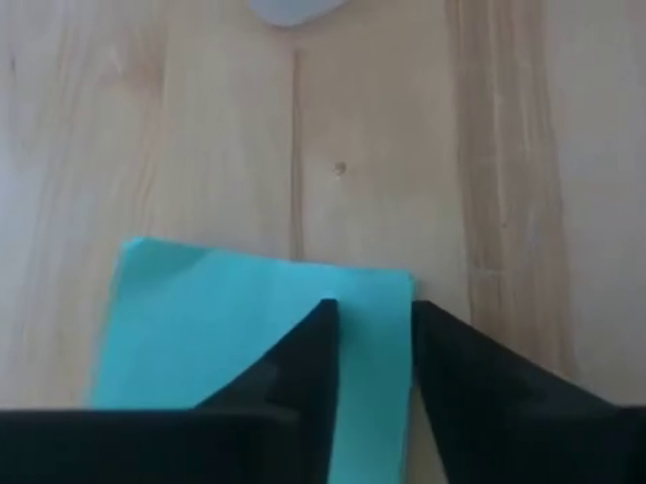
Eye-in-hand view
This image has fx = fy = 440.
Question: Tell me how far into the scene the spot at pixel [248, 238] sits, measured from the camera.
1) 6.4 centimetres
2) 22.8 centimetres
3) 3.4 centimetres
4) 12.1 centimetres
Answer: 4

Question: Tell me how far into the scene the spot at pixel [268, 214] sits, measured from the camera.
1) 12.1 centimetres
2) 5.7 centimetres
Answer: 1

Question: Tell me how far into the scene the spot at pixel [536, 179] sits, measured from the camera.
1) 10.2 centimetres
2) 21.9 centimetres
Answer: 1

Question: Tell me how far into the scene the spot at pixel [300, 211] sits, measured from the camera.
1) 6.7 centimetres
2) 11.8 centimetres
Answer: 2

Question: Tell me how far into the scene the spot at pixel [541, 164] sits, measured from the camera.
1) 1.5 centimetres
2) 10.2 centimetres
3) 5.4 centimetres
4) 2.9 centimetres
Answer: 2

